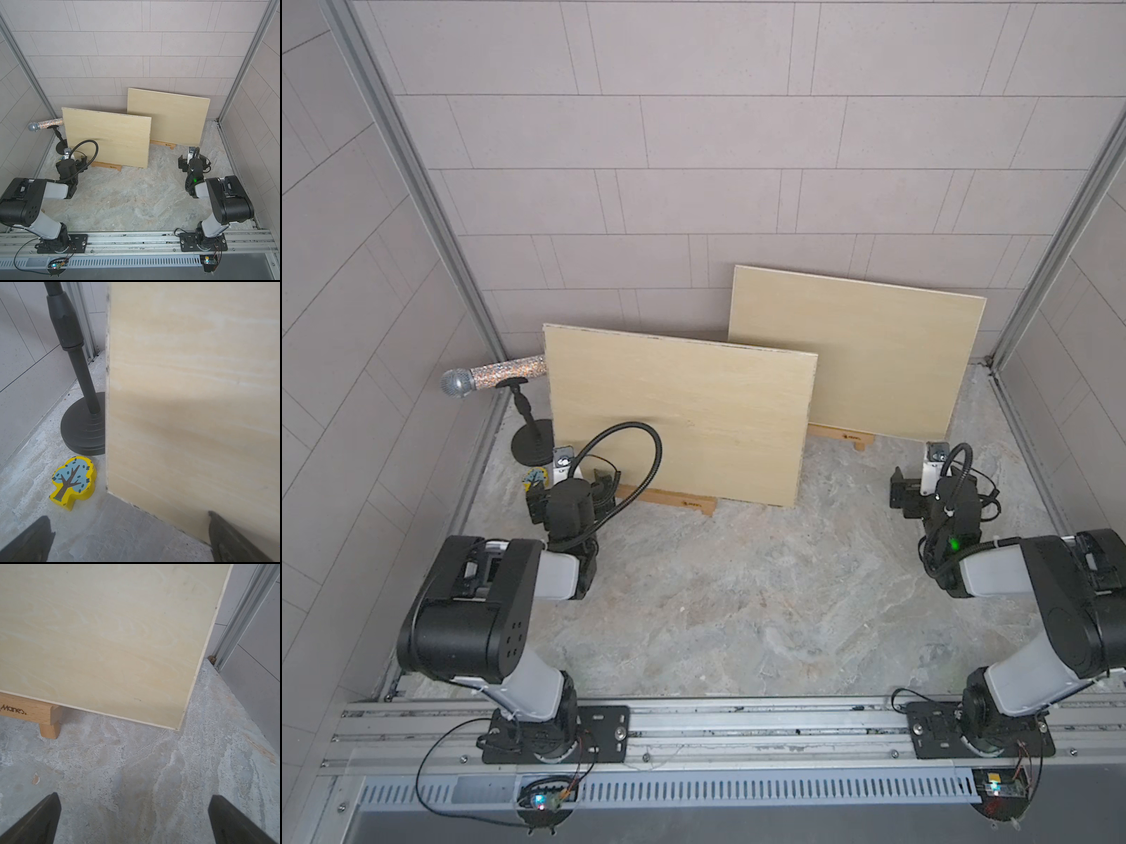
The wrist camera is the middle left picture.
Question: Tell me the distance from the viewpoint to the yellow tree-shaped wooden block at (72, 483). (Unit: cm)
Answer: Approx. 19.2 centimetres

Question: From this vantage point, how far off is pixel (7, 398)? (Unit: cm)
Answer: Approx. 28.0 centimetres

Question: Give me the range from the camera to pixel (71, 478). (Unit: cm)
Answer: Approx. 19.7 centimetres

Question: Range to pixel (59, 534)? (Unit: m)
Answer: Approx. 0.157 metres

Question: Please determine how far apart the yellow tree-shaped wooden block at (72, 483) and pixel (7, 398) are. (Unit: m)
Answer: Approx. 0.207 metres

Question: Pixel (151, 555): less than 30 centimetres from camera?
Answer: Yes

